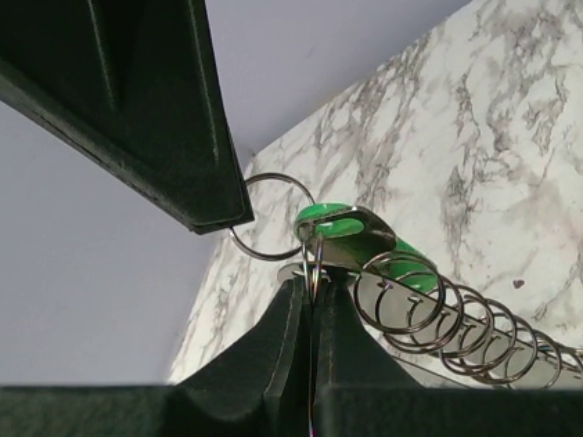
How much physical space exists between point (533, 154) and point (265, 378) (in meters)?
0.426

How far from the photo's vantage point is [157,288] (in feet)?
2.792

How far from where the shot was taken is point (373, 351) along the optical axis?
0.093m

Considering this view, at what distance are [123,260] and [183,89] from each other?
740mm

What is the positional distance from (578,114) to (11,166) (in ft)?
2.316

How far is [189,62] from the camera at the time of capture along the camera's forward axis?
13.2 cm

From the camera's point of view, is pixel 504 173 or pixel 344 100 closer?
pixel 504 173

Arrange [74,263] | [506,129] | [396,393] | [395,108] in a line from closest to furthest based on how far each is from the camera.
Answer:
[396,393], [506,129], [395,108], [74,263]

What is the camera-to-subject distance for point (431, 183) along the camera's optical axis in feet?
1.771

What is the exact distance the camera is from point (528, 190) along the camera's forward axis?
0.428 metres

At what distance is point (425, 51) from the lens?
0.713m

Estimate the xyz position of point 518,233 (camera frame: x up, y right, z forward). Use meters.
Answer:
(-0.011, 0.179, 0.412)

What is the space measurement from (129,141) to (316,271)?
0.177 feet

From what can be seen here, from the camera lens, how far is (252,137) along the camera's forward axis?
41.03 inches

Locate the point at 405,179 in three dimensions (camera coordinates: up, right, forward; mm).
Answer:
(43, 124, 583)

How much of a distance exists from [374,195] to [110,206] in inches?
17.09

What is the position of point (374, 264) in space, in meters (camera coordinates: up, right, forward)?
(-0.012, 0.022, 0.141)

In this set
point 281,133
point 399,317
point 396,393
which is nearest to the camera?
point 396,393

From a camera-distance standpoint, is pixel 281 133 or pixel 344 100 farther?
pixel 281 133

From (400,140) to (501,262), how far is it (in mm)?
263

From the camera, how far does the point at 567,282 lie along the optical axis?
352 millimetres

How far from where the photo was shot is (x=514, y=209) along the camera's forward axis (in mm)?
428

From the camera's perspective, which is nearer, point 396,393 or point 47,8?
point 396,393
